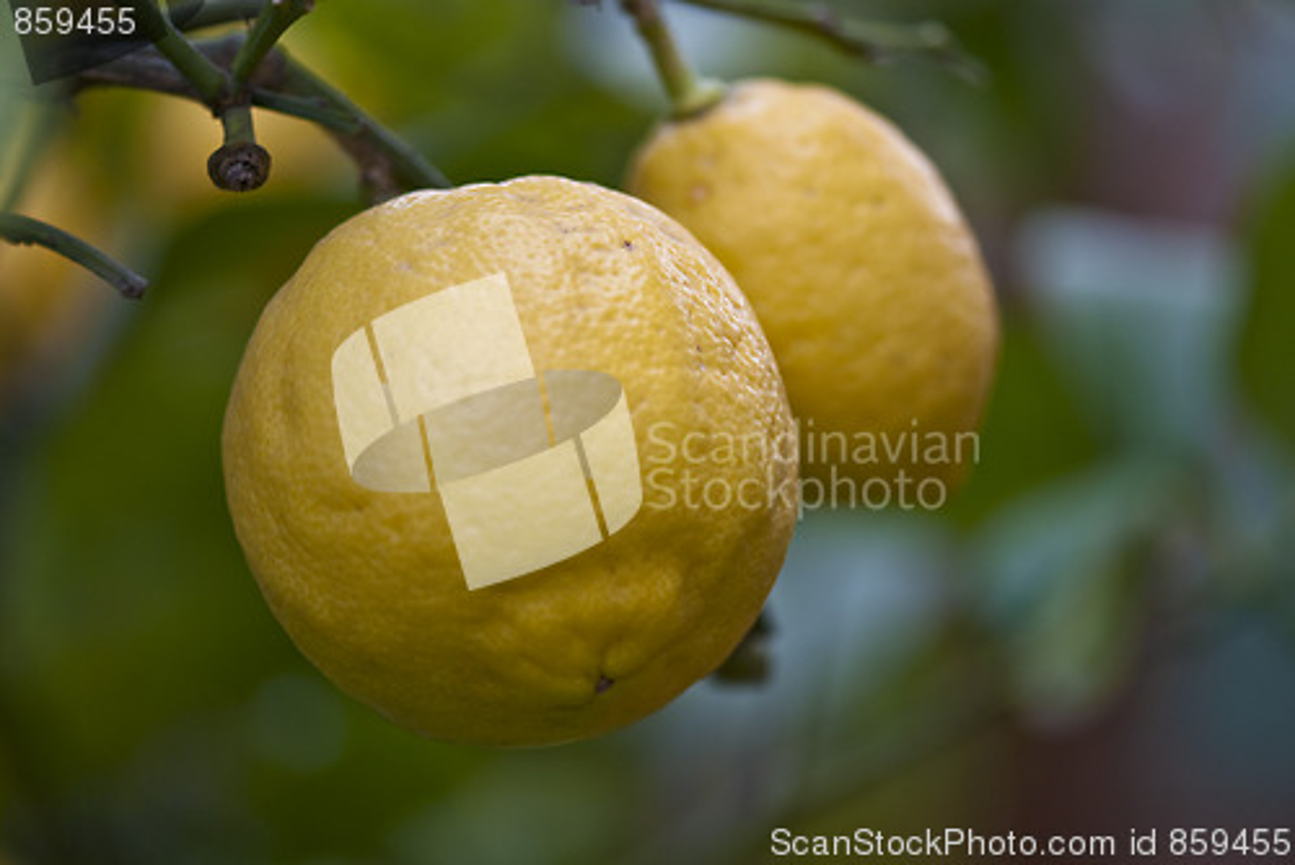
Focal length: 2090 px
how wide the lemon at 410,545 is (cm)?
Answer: 7.5 cm
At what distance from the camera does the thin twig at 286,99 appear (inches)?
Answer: 11.1 in
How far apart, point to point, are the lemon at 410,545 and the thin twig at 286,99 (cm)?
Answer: 6.4 cm
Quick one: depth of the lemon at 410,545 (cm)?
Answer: 26.5 cm
